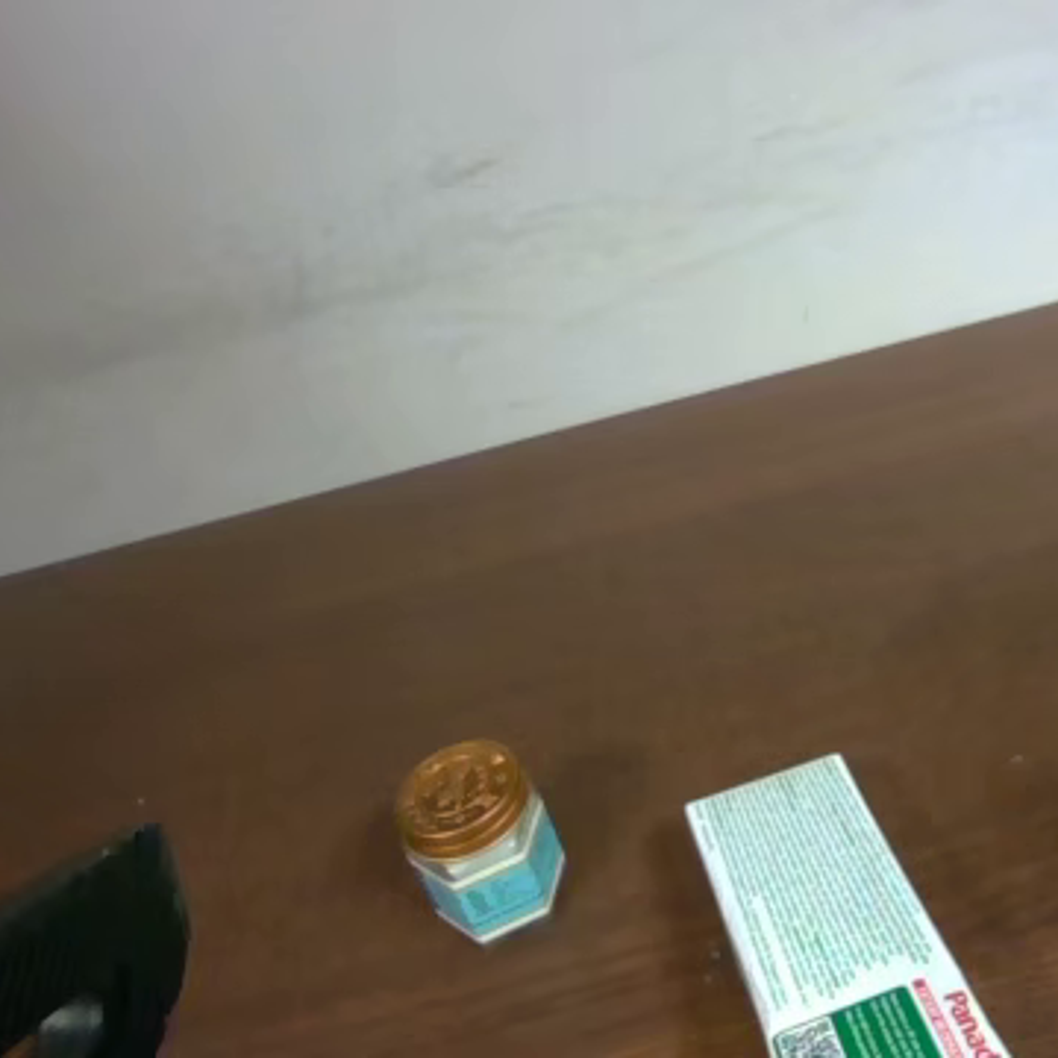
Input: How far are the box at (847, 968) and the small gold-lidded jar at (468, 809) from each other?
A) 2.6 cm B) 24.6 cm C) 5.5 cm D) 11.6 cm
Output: D
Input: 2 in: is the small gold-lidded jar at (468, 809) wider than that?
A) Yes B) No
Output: B
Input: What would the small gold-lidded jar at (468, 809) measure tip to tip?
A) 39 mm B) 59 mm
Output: B
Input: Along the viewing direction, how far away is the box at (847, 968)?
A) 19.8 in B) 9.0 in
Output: B
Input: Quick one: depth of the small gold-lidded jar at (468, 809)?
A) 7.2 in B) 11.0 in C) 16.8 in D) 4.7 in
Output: B
